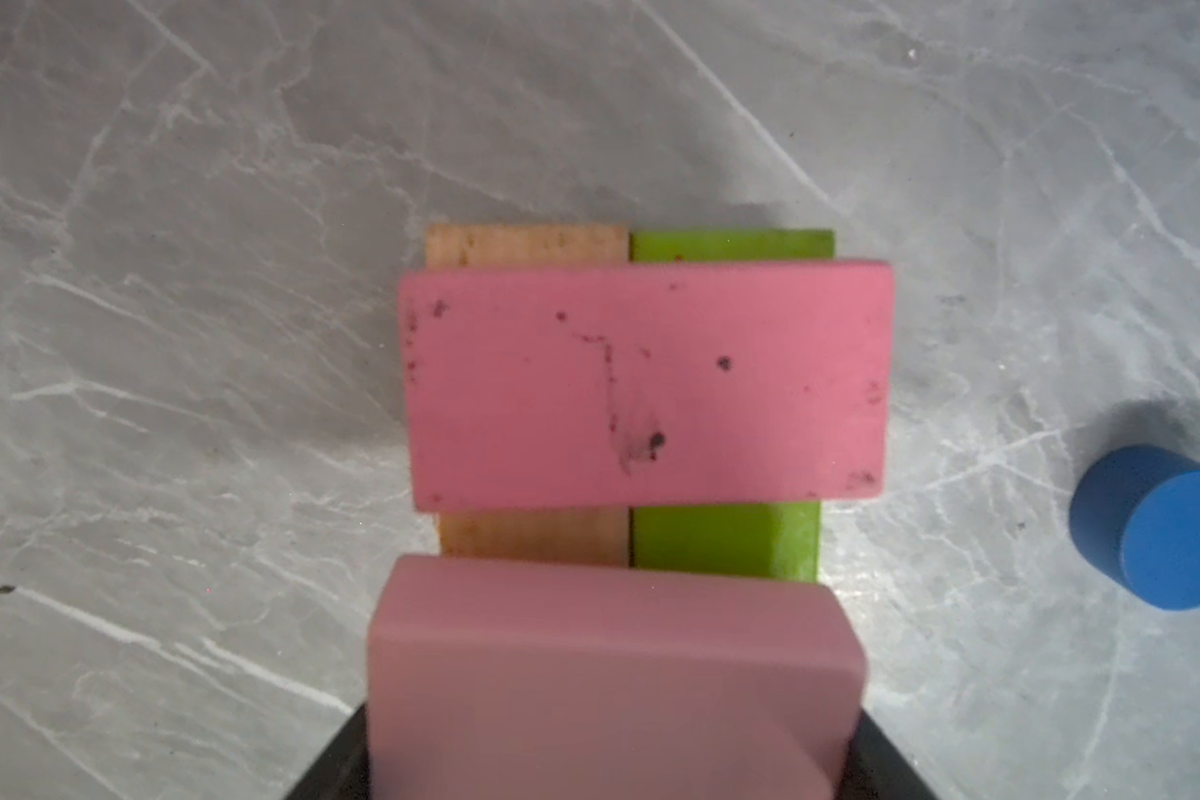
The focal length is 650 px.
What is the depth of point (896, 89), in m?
0.132
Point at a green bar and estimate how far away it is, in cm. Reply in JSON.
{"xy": [761, 540], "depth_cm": 10.0}
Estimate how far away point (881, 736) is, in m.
0.082
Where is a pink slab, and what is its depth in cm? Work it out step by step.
Position in the image: (574, 698)
Endpoints: (368, 687), (858, 709)
Size in pixels = √((858 − 368)² + (709 − 687)²) = 490 px
Physical size ≈ 6.0 cm
Depth = focal length × physical size / size in pixels = 650 × 6.0 / 490 = 8.0 cm
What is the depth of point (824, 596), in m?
0.088
